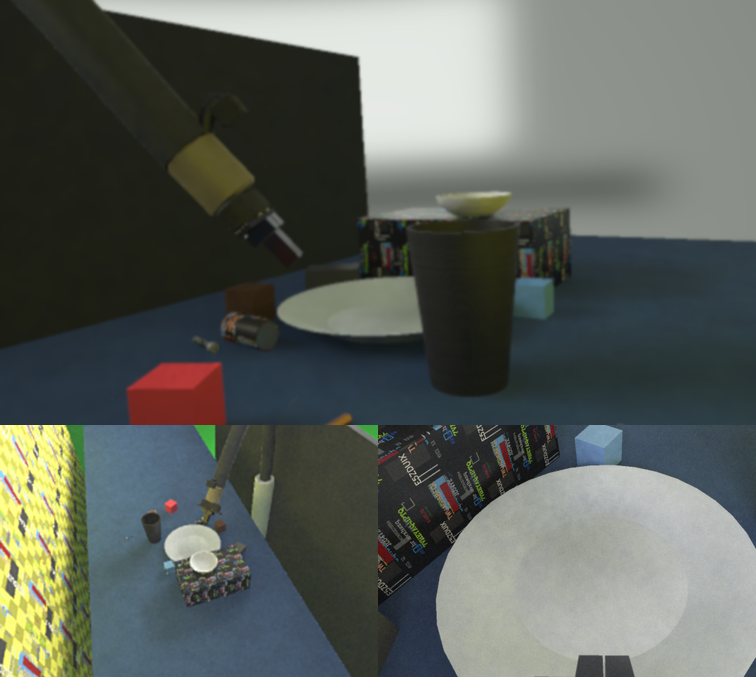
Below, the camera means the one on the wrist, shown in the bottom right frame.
Relative to the jaws and in their own frame, the cube at pixel 599,445 is 0.1 cm left, 13.8 cm up and 15.8 cm forward.
Comparing the plate at pixel 601,586 with the box at pixel 438,475, the fingertips are nearer to the plate.
